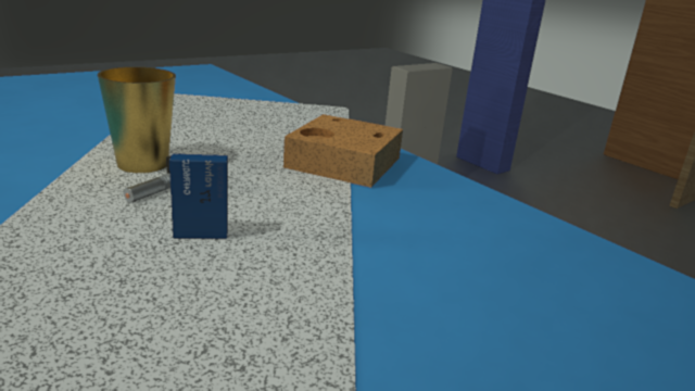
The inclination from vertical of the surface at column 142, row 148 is 7°.
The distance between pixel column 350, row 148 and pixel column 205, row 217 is 0.194 m.
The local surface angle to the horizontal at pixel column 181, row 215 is 90°.
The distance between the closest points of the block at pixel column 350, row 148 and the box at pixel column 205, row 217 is 0.159 m.
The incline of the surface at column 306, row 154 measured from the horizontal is 90°.
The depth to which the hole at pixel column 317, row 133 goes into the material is 0.010 m.
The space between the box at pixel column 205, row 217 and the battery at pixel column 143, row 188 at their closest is 0.066 m.
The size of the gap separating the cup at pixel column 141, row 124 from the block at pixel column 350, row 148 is 0.118 m.
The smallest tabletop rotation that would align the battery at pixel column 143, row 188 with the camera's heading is 30°.
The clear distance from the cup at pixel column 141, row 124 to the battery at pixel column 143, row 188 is 0.036 m.
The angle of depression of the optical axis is 24°.
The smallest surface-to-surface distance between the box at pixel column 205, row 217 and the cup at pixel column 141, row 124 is 0.126 m.
